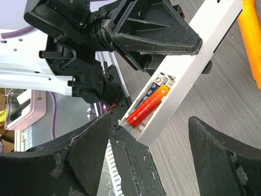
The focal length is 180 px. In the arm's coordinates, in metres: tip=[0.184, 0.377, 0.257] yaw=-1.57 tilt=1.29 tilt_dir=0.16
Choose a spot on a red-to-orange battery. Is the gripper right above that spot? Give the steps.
Red-to-orange battery: at (147, 105)
Where the gripper would land: (148, 118)
Error right in the image ≈ 0.007 m
Error up in the image ≈ 0.007 m
Image right, in the arm's axes = (cos(yaw), sin(yaw)) = (cos(-1.57), sin(-1.57)) = (0.001, -1.000)
Image up, in the arm's axes = (-sin(yaw), cos(yaw)) = (1.000, 0.001)
Move = error right × image right + error up × image up = 0.007 × (0.001, -1.000) + 0.007 × (1.000, 0.001) = (0.007, -0.007) m
Goal = tip + move = (0.184, 0.377) + (0.007, -0.007) = (0.191, 0.370) m
Distance to move = √(0.007² + (-0.007)²) = 0.010 m
Lined up (within 0.02 m)? 0.010 < 0.02, so yes
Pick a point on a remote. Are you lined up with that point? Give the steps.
Remote: at (190, 65)
Where the gripper would land: (148, 118)
Error right in the image ≈ 0.040 m
Error up in the image ≈ 0.038 m
Image right, in the arm's axes = (cos(yaw), sin(yaw)) = (cos(-1.57), sin(-1.57)) = (0.001, -1.000)
Image up, in the arm's axes = (-sin(yaw), cos(yaw)) = (1.000, 0.001)
Move = error right × image right + error up × image up = 0.040 × (0.001, -1.000) + 0.038 × (1.000, 0.001) = (0.038, -0.040) m
Goal = tip + move = (0.184, 0.377) + (0.038, -0.040) = (0.222, 0.337) m
Distance to move = √(0.038² + (-0.040)²) = 0.055 m
Lined up (within 0.02 m)? 0.055 ≥ 0.02, so no
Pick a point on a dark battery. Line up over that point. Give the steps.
Dark battery: at (154, 86)
Where the gripper would land: (148, 118)
Error right in the image ≈ 0.008 m
Error up in the image ≈ 0.026 m
Image right, in the arm's axes = (cos(yaw), sin(yaw)) = (cos(-1.57), sin(-1.57)) = (0.001, -1.000)
Image up, in the arm's axes = (-sin(yaw), cos(yaw)) = (1.000, 0.001)
Move = error right × image right + error up × image up = 0.008 × (0.001, -1.000) + 0.026 × (1.000, 0.001) = (0.026, -0.008) m
Goal = tip + move = (0.184, 0.377) + (0.026, -0.008) = (0.210, 0.369) m
Distance to move = √(0.026² + (-0.008)²) = 0.027 m
Lined up before moving (within 0.02 m)? 0.027 ≥ 0.02, so no
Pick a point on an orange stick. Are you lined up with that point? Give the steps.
Orange stick: at (256, 45)
Where the gripper would land: (148, 118)
Error right in the image ≈ 0.110 m
Error up in the image ≈ 0.170 m
Image right, in the arm's axes = (cos(yaw), sin(yaw)) = (cos(-1.57), sin(-1.57)) = (0.001, -1.000)
Image up, in the arm's axes = (-sin(yaw), cos(yaw)) = (1.000, 0.001)
Move = error right × image right + error up × image up = 0.110 × (0.001, -1.000) + 0.170 × (1.000, 0.001) = (0.170, -0.110) m
Goal = tip + move = (0.184, 0.377) + (0.170, -0.110) = (0.354, 0.267) m
Distance to move = √(0.170² + (-0.110)²) = 0.202 m
Lined up (within 0.02 m)? 0.202 ≥ 0.02, so no
